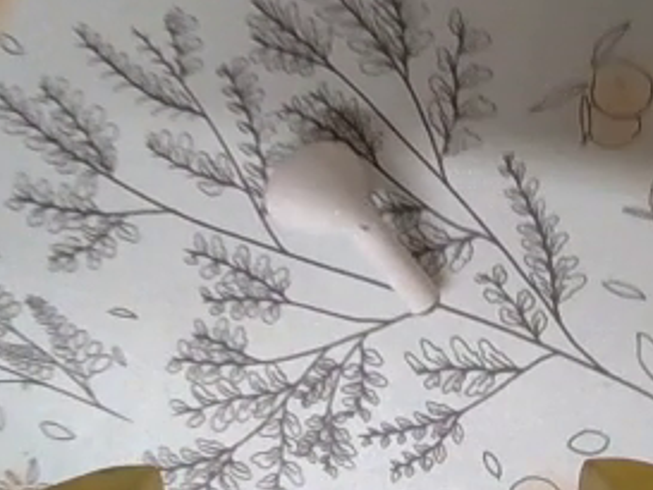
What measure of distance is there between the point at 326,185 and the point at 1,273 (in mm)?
64

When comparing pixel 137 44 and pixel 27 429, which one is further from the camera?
pixel 27 429

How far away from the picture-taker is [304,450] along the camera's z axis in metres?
0.167

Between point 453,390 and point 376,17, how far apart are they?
6.3 centimetres

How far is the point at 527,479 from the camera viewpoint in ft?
0.520

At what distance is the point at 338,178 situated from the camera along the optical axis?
154 mm

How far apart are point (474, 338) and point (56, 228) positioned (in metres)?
0.076

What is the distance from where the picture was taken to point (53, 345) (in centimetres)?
17.4

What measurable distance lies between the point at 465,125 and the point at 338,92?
0.070 ft

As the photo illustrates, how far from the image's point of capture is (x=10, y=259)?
172 mm

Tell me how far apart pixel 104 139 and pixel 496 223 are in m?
0.068

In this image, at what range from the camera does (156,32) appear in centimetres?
15.5

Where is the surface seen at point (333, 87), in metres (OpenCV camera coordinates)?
(0.001, -0.026, 0.151)

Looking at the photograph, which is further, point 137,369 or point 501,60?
point 137,369

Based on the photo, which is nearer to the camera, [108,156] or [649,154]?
[649,154]

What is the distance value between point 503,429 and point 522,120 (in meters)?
0.051

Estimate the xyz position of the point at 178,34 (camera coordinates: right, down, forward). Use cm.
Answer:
(-2.5, -3.5, 15.5)

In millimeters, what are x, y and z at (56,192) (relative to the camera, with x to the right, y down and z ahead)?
(-48, -10, 167)

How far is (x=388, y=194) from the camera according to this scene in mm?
153

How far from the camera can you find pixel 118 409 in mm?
174

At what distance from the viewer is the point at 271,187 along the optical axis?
15.7 cm
